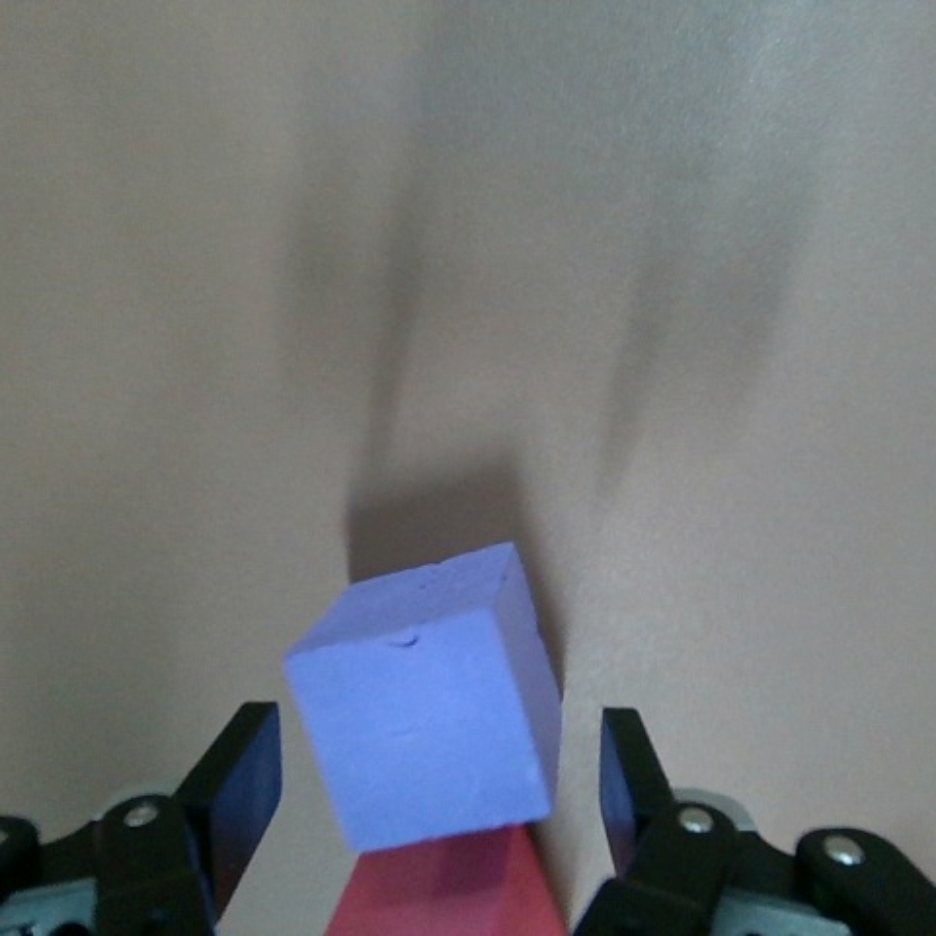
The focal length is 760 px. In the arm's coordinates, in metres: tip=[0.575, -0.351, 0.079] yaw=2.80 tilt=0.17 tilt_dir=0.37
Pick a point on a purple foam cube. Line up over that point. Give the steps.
Purple foam cube: at (428, 710)
Where the gripper would land: (460, 702)
Offset right in the picture: about -0.008 m
Offset up in the picture: about -0.003 m
Picture right, in the arm's axes = (cos(yaw), sin(yaw)) = (cos(2.80), sin(2.80)) = (-0.942, 0.335)
Picture up, in the arm's axes = (-sin(yaw), cos(yaw)) = (-0.335, -0.942)
Move = offset right * picture right + offset up * picture up = -0.008 * (-0.942, 0.335) + (-0.003) * (-0.335, -0.942) = (0.009, 0.000) m
New position = tip + move = (0.575, -0.351) + (0.009, 0.000) = (0.584, -0.351) m
Length of the move = sqrt(0.009^2 + 0.000^2) = 0.009 m
Lined up already (within 0.02 m)? 0.009 < 0.02, so yes
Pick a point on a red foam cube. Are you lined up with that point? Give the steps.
Red foam cube: at (443, 888)
Where the gripper would land: (460, 702)
Offset right in the picture: about -0.012 m
Offset up in the picture: about -0.080 m
Picture right, in the arm's axes = (cos(yaw), sin(yaw)) = (cos(2.80), sin(2.80)) = (-0.942, 0.335)
Picture up, in the arm's axes = (-sin(yaw), cos(yaw)) = (-0.335, -0.942)
Move = offset right * picture right + offset up * picture up = -0.012 * (-0.942, 0.335) + (-0.080) * (-0.335, -0.942) = (0.038, 0.071) m
New position = tip + move = (0.575, -0.351) + (0.038, 0.071) = (0.613, -0.280) m
Length of the move = sqrt(0.038^2 + 0.071^2) = 0.081 m
Lined up (within 0.02 m)? 0.081 >= 0.02, so no
